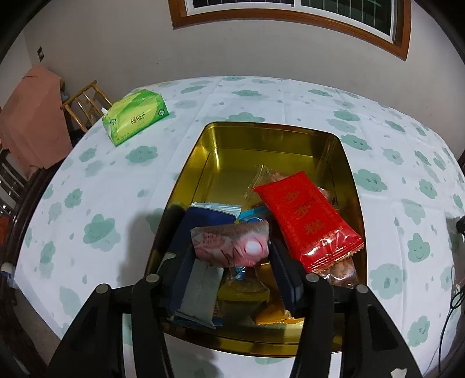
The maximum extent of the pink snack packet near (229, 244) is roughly 4.4 cm.
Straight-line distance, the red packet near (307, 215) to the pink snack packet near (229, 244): 7.4 cm.
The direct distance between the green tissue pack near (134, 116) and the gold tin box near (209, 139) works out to 19.3 cm.
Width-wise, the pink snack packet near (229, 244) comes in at 2.7 cm.
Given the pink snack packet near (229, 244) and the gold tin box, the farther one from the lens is the gold tin box.
